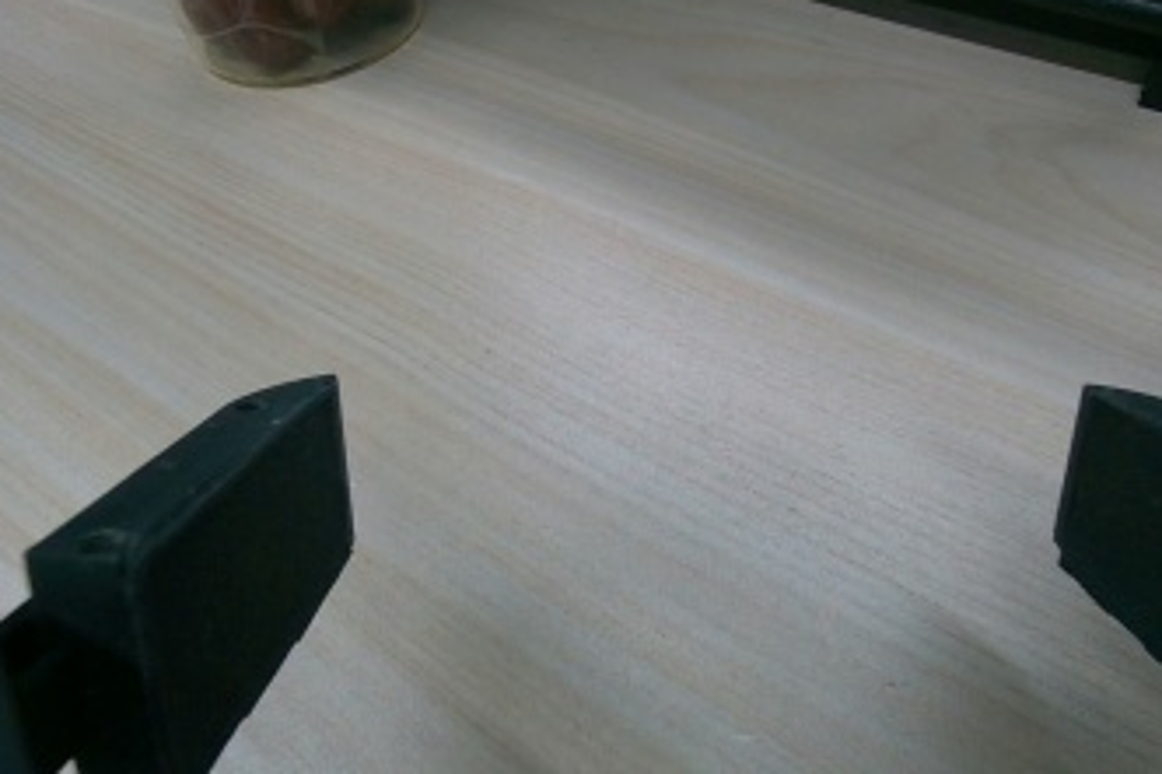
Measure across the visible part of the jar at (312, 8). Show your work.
Physical span ≈ 5.8 cm
Edges: (180, 8), (418, 8)
Apparent span = 418 − 180 = 238 px
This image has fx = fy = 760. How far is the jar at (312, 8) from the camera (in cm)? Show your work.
Depth = focal length × physical span / apparent span = 760 × 5.8 / 238 = 18.5 cm
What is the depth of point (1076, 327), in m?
0.139
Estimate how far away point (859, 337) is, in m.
0.140
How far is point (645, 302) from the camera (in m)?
0.148
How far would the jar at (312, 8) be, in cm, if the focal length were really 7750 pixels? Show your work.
Depth = focal length × physical span / apparent span = 7750 × 5.8 / 238 = 188.9 cm
